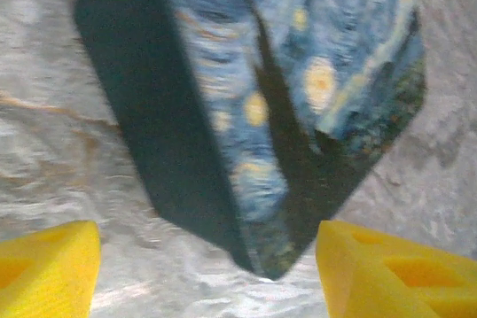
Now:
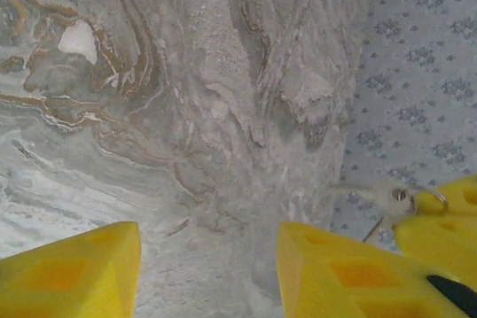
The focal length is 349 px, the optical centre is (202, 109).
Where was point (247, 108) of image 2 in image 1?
[383, 159]
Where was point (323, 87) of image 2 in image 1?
[451, 103]
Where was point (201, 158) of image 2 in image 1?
[353, 214]
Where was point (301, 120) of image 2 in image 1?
[432, 146]
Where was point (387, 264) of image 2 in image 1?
on the gripper
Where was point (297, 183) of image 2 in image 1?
[436, 202]
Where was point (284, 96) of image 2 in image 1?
[413, 132]
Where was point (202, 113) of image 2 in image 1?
hidden
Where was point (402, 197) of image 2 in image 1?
moved
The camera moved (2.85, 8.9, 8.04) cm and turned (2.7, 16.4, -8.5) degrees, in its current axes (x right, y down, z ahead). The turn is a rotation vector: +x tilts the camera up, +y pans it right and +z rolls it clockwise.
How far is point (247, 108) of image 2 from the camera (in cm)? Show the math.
Same point in image 1: (383, 159)
Lens distortion: small
Without the rotation = (383, 159) rotated by (-2.7, -16.4, 8.5) degrees = (262, 188)
Disparity in y = 188 - 108 = 80 px
Pixels from centre = 188 - 109 = 79 px
Depth = (focal length * move down - pixels from centre * move ahead) / disparity = (349 * 8.9 - 79 * 8.04) / 80 = (3106.1 - 635.16) / 80 = 2470.94 / 80 = 30.9 cm
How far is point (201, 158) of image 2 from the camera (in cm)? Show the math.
Same point in image 1: (353, 214)
Lens distortion: small
Without the rotation = (353, 214) rotated by (-2.7, -16.4, 8.5) degrees = (230, 237)
Disparity in y = 237 - 158 = 79 px
Pixels from centre = 237 - 109 = 128 px
Depth = (focal length * move down - pixels from centre * move ahead) / disparity = (349 * 8.9 - 128 * 8.04) / 79 = (3106.1 - 1029.12) / 79 = 2076.98 / 79 = 26.3 cm
